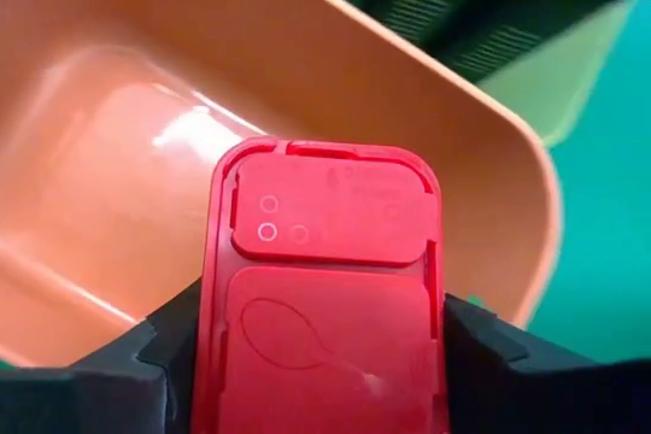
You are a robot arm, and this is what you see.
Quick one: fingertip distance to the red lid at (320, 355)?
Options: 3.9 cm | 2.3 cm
3.9 cm
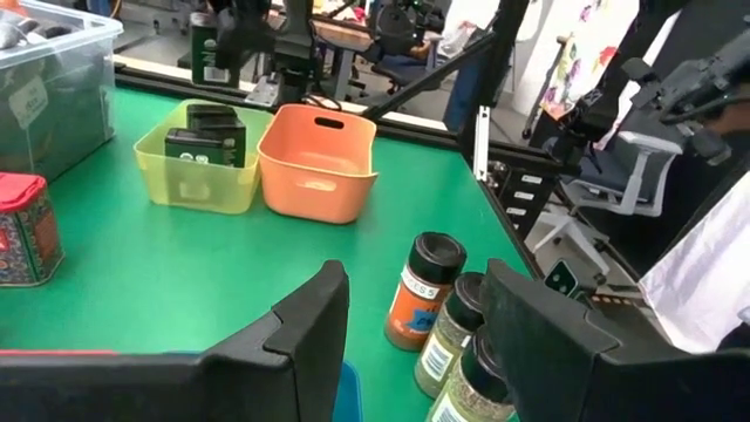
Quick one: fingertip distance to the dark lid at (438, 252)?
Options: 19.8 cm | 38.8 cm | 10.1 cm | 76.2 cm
19.8 cm
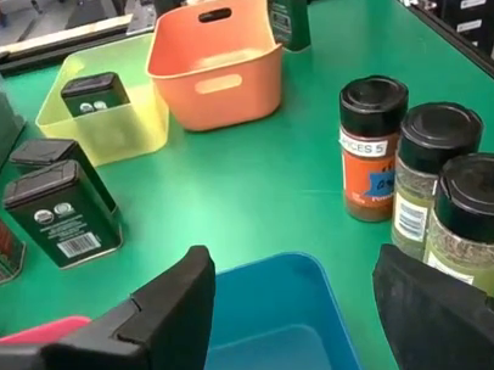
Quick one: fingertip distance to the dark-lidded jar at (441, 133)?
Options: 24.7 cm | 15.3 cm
15.3 cm
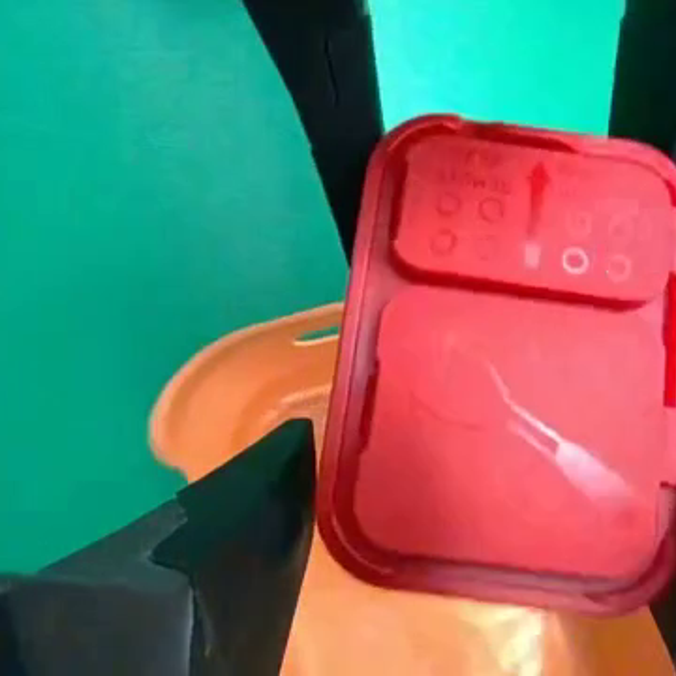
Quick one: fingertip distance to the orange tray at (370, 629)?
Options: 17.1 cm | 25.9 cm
17.1 cm
